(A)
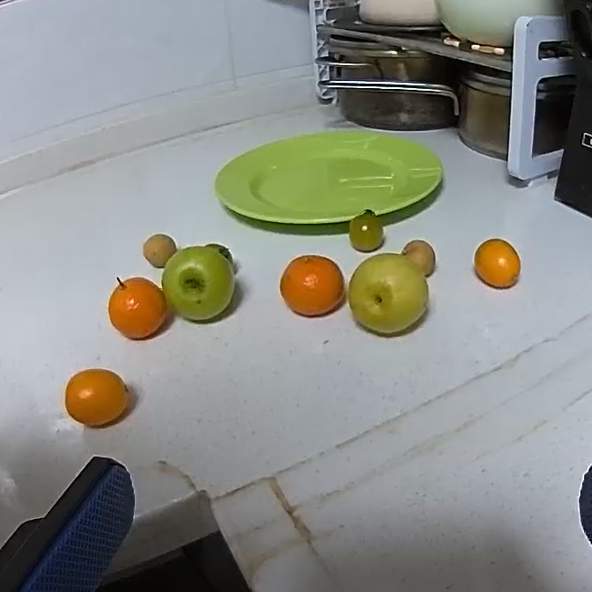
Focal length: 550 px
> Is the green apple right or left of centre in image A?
right
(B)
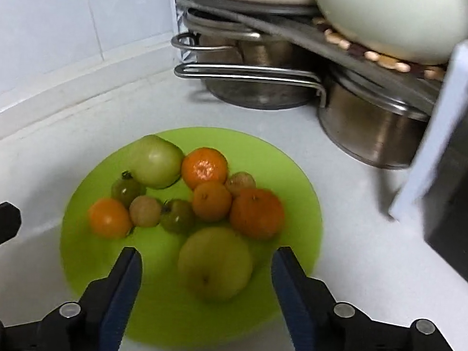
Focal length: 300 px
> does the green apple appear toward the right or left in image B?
left
